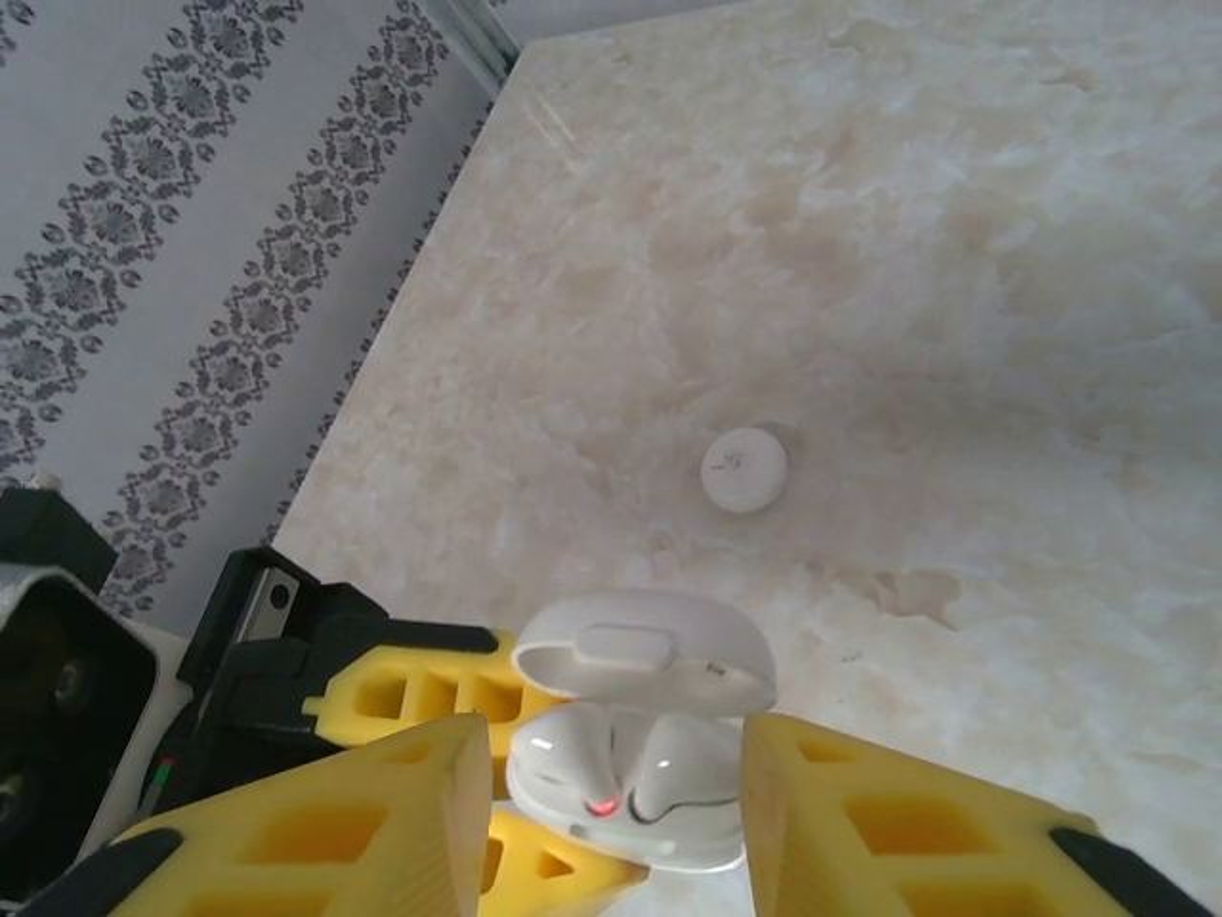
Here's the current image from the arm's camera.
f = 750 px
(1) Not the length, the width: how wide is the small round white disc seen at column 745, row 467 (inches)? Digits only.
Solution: 1.8
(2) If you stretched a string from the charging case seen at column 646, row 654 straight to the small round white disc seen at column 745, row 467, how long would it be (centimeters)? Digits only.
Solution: 30.7
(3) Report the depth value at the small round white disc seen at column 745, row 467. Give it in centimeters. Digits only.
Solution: 41.6
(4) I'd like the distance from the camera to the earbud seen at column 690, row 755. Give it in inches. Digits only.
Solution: 4.7
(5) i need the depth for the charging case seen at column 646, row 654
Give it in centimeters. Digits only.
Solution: 11.8
